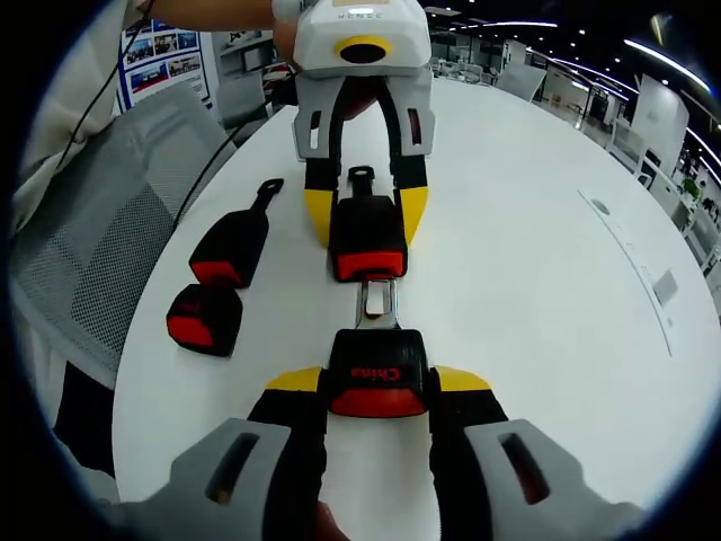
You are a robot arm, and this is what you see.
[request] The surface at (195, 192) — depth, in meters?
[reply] I'd say 0.273 meters.
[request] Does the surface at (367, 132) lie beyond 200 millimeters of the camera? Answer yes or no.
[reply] yes
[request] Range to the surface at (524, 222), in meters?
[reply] Roughly 0.218 meters.
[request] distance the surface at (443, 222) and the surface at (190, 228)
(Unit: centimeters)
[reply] Around 28.2 centimeters, point to point.
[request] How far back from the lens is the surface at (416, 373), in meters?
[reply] It's about 0.107 meters away.
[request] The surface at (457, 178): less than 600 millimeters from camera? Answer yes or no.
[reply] yes
